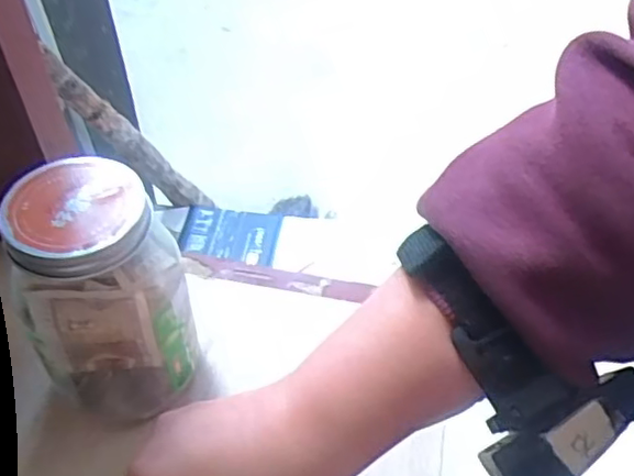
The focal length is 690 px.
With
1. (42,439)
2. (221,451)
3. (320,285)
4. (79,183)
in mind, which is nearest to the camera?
(221,451)

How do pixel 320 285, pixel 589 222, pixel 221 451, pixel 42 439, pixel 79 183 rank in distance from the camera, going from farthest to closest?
1. pixel 320 285
2. pixel 42 439
3. pixel 79 183
4. pixel 221 451
5. pixel 589 222

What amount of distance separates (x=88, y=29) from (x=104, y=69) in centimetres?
7.4

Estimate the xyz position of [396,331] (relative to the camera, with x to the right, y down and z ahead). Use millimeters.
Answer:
(30, 35, 262)

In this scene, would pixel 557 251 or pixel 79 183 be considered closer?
pixel 557 251

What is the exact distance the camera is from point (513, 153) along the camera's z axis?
26.0cm

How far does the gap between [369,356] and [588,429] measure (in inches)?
3.61

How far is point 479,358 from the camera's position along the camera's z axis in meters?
0.255

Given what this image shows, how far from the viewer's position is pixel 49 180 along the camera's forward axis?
1.013 feet

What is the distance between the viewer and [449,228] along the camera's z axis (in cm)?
25.6

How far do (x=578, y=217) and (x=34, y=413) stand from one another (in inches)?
11.75

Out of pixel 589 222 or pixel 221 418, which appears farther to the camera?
pixel 221 418

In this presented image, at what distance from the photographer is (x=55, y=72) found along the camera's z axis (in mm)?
811

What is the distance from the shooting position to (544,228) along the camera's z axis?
0.798ft

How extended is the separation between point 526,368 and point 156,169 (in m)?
0.823

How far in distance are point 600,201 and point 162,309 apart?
19.7 centimetres

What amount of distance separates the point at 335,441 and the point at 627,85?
16.9 cm

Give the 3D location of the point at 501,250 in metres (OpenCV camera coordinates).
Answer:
(0.066, 0.004, 0.246)

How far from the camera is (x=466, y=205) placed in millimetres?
260

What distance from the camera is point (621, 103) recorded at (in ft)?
0.817

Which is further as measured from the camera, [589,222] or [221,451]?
[221,451]

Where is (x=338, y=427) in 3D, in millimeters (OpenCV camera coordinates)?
(8, 71, 260)

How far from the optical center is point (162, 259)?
331 mm
